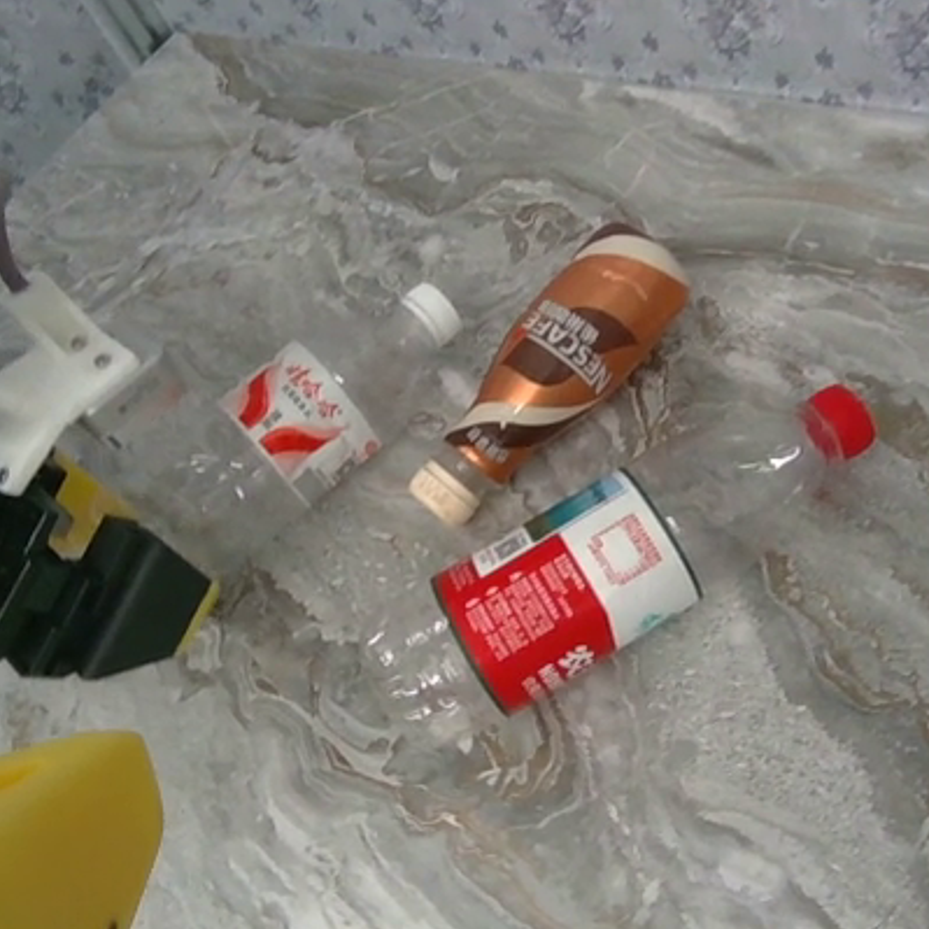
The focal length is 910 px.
- If you flipped this picture across its horizontal axis, on which side of the brown-labelled bottle at (573, 348) would the red-capped bottle at (778, 457) be: right or left?
- right
- If the camera image were flipped horizontally, on which side of the red-capped bottle at (778, 457) would the brown-labelled bottle at (573, 348) appear, left or right?
- right
- Discarding the one that sits higher in the picture, which of the red-labelled bottle at (557, 604) or the red-capped bottle at (778, 457) is kept?
- the red-labelled bottle
- With image rows numbered from the top starting at zero, is the row number of the red-labelled bottle at (557, 604) larger than that of the red-capped bottle at (778, 457)?
- yes
